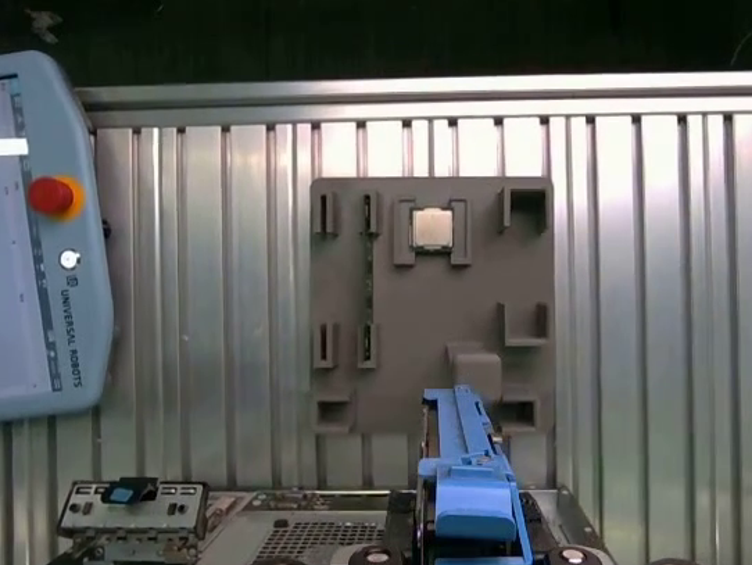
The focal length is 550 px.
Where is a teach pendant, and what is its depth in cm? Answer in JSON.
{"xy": [36, 238], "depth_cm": 44.0}
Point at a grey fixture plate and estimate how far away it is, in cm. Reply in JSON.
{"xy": [430, 319], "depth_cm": 46.3}
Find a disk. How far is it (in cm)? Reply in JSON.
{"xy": [464, 457], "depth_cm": 15.7}
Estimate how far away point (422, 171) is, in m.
0.47
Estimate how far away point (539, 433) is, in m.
0.47
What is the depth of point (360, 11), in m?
1.29
